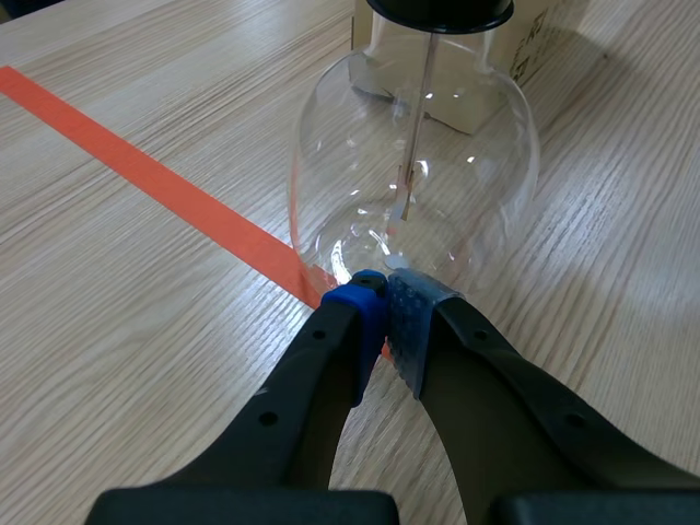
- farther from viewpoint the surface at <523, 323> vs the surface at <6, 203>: surface at <6, 203>
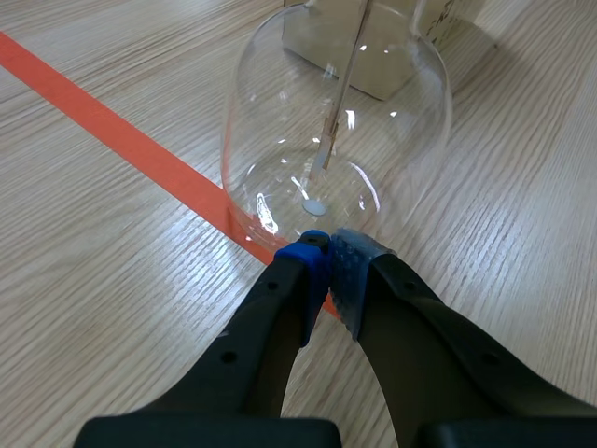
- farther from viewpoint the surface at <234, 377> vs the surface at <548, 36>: surface at <548, 36>
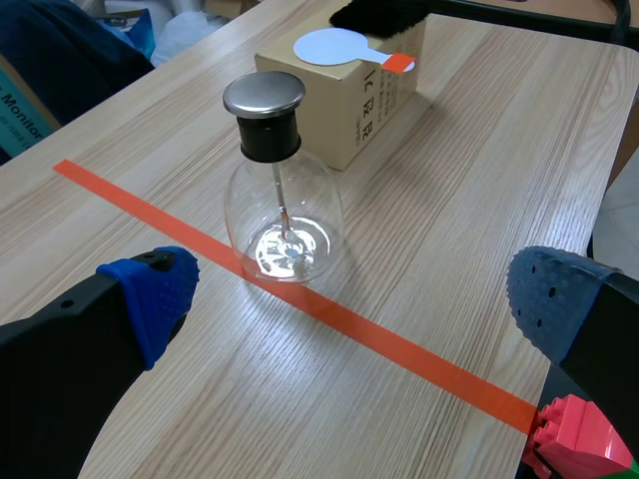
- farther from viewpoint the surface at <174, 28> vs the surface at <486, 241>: surface at <174, 28>
